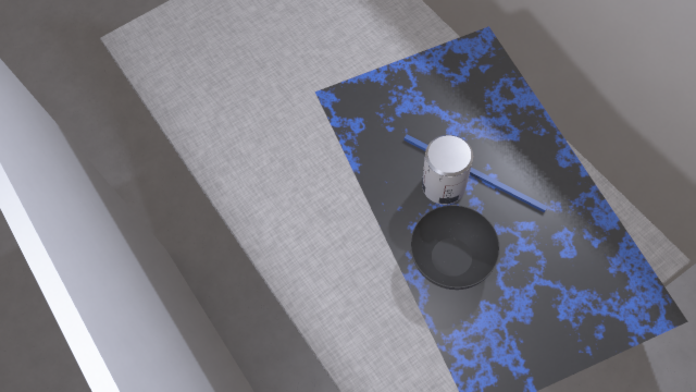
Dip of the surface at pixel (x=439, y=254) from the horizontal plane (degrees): 0
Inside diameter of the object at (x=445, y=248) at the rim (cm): 13
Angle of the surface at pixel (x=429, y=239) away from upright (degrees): 50
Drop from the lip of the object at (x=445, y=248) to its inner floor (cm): 5
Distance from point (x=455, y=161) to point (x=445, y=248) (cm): 15
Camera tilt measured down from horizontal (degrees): 64
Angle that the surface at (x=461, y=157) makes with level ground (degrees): 0
